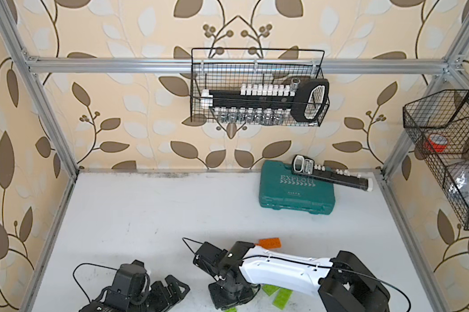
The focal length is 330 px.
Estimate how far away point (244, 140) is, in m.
1.15
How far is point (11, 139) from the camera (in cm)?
90.2
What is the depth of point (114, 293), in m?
0.65
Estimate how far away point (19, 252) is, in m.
0.94
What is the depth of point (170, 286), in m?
0.76
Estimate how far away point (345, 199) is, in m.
1.13
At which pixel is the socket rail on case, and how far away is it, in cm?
(304, 165), 115.1 cm
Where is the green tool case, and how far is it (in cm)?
(282, 188), 112.0 cm
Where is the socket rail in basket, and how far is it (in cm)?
(304, 100), 84.9 cm
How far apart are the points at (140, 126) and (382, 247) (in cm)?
87.0
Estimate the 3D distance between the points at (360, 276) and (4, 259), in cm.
86.6
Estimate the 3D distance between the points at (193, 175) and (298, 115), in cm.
46.5
